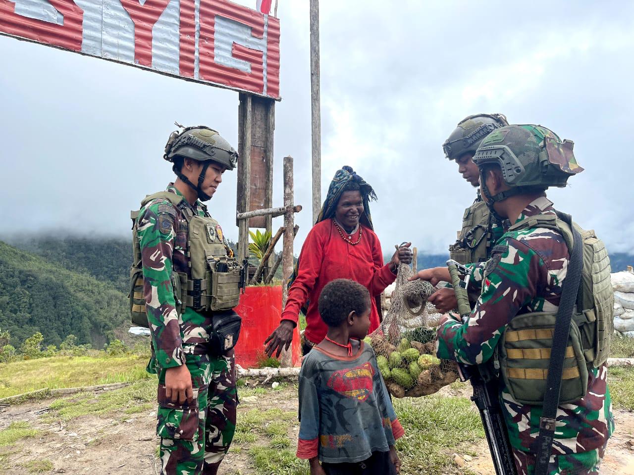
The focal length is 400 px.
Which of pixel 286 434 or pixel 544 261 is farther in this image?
pixel 286 434

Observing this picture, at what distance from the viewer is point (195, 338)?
8.72ft

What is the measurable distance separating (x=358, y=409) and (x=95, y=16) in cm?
861

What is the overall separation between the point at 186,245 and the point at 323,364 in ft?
3.92

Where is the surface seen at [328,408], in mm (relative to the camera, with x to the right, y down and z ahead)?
(66, 1013, 2377)

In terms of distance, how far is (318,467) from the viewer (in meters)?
2.29

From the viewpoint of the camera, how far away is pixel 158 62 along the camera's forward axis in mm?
8117

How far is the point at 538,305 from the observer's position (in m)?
1.83

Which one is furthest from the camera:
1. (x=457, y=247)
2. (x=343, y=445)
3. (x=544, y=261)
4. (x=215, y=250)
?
(x=457, y=247)

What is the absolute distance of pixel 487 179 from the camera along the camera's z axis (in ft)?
6.91

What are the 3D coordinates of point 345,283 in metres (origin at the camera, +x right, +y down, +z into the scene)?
(0.19, 0.30, 2.63)

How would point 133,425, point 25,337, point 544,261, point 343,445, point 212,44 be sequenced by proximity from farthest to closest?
point 25,337 → point 212,44 → point 133,425 → point 343,445 → point 544,261

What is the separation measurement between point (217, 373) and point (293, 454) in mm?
1784

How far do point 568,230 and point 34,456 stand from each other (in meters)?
5.49

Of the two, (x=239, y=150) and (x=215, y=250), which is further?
(x=239, y=150)

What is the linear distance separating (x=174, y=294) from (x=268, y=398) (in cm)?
408

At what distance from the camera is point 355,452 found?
2303 mm

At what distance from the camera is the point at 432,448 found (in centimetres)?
400

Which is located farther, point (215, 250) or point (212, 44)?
point (212, 44)

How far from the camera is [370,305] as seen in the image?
2.66 m

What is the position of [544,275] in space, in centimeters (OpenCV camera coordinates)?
(101, 17, 178)

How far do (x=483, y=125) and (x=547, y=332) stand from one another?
6.51 feet

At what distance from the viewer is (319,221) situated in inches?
135
